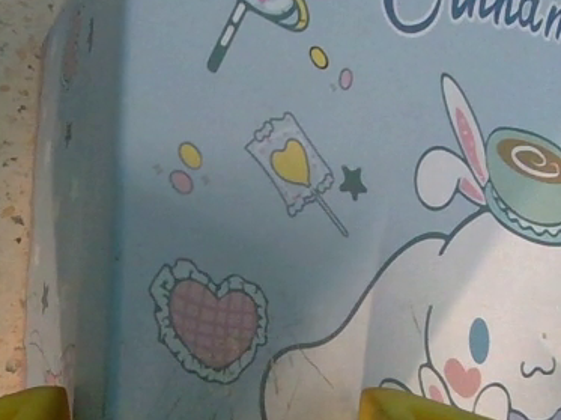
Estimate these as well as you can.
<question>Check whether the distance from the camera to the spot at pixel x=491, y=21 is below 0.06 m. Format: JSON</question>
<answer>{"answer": false}</answer>
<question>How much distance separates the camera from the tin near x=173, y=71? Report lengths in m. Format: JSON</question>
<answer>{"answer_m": 0.087}</answer>
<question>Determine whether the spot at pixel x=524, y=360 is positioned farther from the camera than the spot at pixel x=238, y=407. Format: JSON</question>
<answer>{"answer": true}</answer>
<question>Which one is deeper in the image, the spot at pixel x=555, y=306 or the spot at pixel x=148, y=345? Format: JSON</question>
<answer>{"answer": "spot at pixel x=555, y=306"}</answer>
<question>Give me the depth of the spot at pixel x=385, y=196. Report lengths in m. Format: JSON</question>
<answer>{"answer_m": 0.108}</answer>
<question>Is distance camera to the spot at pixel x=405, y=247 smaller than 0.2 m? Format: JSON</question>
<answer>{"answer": true}</answer>
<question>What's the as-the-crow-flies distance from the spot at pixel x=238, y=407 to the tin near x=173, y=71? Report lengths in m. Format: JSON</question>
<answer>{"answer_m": 0.051}</answer>
